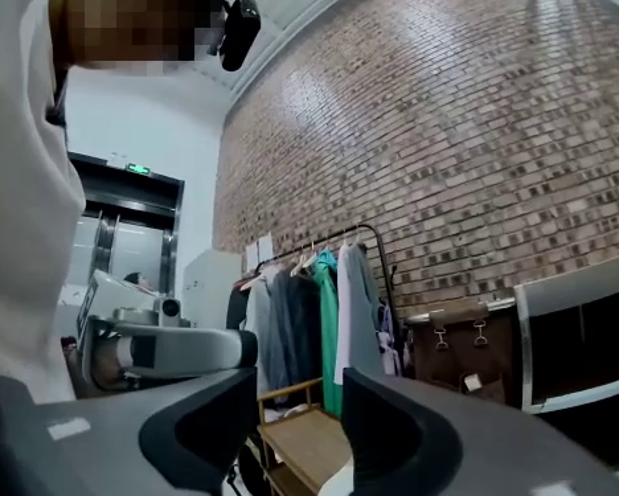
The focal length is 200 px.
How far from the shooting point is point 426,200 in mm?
992

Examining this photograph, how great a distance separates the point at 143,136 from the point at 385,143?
320.6 cm

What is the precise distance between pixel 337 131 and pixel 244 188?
1.316 m

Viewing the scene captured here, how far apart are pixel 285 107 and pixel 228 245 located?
1.745 metres

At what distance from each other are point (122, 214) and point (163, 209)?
0.532 metres

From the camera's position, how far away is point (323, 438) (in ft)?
1.690

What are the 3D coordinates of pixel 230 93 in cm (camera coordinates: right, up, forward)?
(-155.4, 321.4, 348.8)

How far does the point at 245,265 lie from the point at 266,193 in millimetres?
763

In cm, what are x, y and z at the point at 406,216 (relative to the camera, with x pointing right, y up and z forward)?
(53.3, 18.3, 105.4)

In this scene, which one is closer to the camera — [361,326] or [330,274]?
[361,326]

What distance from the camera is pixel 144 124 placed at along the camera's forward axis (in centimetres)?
229.8

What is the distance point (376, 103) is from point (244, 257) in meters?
1.821

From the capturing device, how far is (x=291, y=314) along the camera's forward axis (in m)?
1.006

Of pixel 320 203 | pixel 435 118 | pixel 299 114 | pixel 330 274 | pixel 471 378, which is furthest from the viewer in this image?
pixel 299 114

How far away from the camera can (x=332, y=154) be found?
1489 mm

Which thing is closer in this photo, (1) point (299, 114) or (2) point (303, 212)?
(2) point (303, 212)

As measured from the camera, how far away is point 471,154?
85.7 centimetres

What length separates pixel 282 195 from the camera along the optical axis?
1.807 meters

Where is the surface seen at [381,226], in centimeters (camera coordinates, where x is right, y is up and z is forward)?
(41.9, 12.8, 114.4)

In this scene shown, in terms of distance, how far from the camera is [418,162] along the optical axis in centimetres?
105.0

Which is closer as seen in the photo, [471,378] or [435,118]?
[471,378]

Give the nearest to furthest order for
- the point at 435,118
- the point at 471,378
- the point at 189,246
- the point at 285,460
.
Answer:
the point at 471,378, the point at 285,460, the point at 435,118, the point at 189,246

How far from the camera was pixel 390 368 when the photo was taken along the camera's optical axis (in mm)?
636
